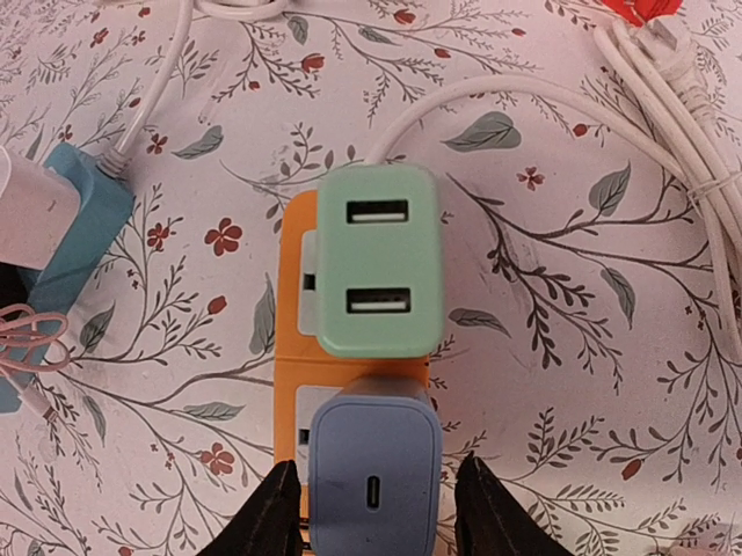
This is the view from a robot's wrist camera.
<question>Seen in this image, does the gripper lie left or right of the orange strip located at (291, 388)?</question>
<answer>right</answer>
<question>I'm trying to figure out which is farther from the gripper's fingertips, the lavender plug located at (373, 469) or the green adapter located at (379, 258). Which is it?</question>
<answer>the green adapter</answer>
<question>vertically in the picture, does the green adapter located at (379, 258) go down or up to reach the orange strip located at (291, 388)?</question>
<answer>down</answer>
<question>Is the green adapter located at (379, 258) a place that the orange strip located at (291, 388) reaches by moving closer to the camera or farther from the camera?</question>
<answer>closer</answer>
